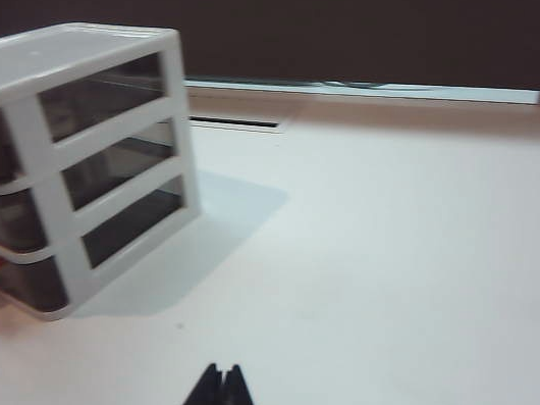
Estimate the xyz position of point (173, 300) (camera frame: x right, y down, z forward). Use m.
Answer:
(-0.068, 0.070, 0.329)

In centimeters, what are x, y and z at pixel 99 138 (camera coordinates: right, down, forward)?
(-11.4, -4.3, 30.9)

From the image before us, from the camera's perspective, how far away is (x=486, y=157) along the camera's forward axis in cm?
48.8

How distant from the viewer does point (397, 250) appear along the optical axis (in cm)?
36.4

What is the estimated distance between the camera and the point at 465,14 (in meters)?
0.558

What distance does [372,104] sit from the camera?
2.109 feet

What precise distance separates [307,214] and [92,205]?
18.3 centimetres

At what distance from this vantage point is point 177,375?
27.4cm

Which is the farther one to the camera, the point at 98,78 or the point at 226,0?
the point at 226,0

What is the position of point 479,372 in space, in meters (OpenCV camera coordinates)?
(0.119, 0.097, 0.265)

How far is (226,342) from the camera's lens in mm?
294

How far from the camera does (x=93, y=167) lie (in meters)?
0.323

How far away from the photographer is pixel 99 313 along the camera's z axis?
32.3 cm

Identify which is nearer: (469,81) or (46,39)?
(46,39)

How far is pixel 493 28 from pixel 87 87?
480mm

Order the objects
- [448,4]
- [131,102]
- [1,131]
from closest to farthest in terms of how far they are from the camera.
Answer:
[1,131]
[131,102]
[448,4]

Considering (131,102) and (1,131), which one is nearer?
(1,131)

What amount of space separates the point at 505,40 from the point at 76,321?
1.812 feet

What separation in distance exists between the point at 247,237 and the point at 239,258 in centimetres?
2.9

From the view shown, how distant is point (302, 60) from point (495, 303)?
0.455 meters

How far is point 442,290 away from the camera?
32.3 cm

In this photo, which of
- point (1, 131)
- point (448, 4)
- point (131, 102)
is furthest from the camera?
point (448, 4)

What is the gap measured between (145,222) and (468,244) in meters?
0.258
